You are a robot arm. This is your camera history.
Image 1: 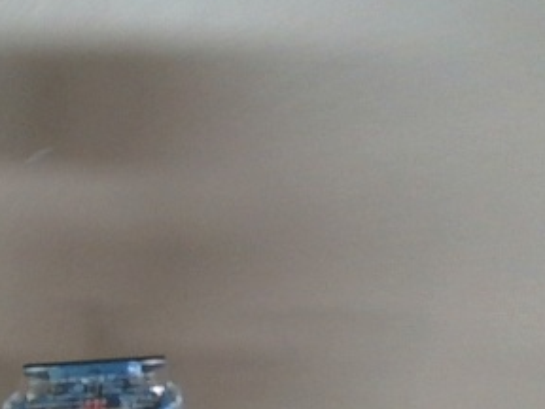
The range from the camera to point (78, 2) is 19.4 centimeters.
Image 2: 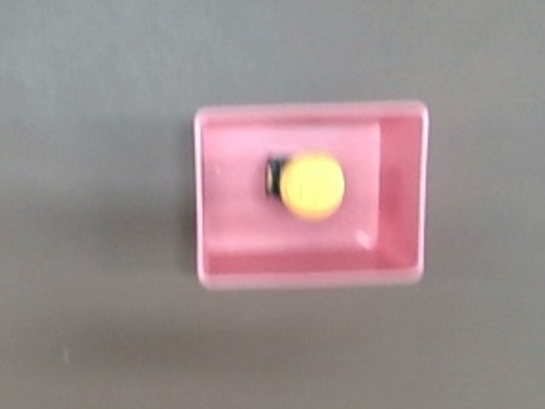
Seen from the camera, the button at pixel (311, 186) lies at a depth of 46.0 centimeters.
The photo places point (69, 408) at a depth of 52.9 centimeters.
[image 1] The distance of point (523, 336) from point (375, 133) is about 8.4 centimeters.
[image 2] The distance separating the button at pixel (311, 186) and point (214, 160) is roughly 9.5 centimeters.
